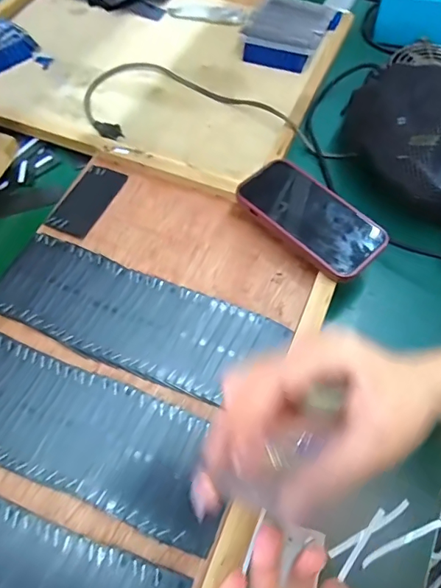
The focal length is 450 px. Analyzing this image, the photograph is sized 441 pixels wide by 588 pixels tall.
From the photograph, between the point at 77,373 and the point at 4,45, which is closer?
the point at 77,373

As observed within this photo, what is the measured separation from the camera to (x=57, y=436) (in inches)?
14.18

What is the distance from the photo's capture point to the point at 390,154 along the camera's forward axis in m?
0.477

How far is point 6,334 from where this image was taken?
1.352 ft

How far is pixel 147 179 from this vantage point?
0.508 meters

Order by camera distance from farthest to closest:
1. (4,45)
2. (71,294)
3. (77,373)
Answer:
1. (4,45)
2. (71,294)
3. (77,373)

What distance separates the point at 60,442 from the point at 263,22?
24.79 inches

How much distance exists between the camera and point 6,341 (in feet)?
1.328

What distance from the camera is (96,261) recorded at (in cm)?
44.6

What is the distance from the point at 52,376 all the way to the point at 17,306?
0.083 meters

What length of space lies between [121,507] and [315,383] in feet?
0.701

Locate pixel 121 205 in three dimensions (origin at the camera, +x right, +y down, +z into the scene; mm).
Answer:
(-107, -94, 491)

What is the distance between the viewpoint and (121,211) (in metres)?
0.488

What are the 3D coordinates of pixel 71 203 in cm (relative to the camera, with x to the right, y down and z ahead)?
(-16.2, -9.8, 49.6)

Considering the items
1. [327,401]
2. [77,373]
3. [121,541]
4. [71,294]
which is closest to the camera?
[327,401]

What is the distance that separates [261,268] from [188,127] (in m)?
0.252

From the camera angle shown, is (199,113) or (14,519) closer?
(14,519)

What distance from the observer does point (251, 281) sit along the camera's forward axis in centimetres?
44.0

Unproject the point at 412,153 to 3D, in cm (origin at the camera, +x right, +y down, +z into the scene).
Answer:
(20.4, -14.8, 46.8)

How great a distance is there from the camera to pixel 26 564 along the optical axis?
318 millimetres

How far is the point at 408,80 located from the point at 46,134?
43.4 centimetres

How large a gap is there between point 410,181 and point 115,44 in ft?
1.729
